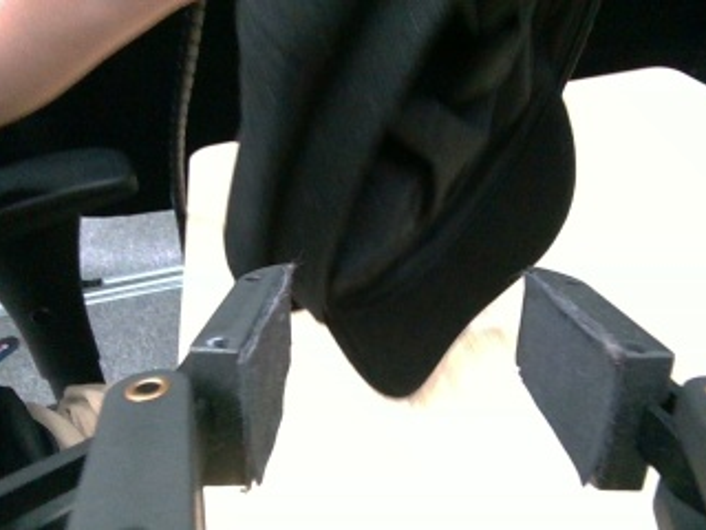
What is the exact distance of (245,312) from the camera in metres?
0.081

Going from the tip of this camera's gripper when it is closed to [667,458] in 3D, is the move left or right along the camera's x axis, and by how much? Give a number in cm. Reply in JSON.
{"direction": "right", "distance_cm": 3.3}

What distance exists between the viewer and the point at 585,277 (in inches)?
13.59

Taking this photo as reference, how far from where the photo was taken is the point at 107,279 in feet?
4.293

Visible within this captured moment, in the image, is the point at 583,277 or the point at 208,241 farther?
the point at 208,241

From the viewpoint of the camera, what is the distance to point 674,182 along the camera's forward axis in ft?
1.360

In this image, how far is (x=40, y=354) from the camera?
516 mm

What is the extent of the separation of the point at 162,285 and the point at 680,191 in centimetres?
118.7

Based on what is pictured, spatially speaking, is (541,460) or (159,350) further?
(159,350)

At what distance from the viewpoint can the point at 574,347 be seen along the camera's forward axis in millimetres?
80

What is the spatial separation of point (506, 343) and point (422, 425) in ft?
0.265

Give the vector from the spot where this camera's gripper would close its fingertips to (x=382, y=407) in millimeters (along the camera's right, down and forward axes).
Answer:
(8, 76, 173)

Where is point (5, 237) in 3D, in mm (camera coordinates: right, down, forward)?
(-291, -23, 401)

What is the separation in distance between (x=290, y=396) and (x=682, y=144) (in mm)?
435

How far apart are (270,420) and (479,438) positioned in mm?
211

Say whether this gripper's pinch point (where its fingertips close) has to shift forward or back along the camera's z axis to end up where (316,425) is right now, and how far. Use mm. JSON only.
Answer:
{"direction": "forward", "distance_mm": 168}

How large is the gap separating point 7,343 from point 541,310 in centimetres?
134.3

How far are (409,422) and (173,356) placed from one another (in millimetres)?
960

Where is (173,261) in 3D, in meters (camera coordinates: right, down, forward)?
(-0.500, -0.009, 1.338)

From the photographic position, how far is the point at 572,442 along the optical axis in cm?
8.1

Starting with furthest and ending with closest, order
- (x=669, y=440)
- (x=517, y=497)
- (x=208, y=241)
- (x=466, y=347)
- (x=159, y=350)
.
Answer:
(x=159, y=350) → (x=208, y=241) → (x=466, y=347) → (x=517, y=497) → (x=669, y=440)

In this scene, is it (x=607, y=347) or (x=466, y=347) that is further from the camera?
(x=466, y=347)

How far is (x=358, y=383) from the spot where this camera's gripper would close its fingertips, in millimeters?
197

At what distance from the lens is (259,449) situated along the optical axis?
0.255 feet

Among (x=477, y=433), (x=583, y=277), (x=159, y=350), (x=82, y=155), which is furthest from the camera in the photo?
(x=159, y=350)

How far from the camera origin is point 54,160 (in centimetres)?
45.0

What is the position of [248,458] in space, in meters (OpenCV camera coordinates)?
(-0.016, 0.030, 0.073)
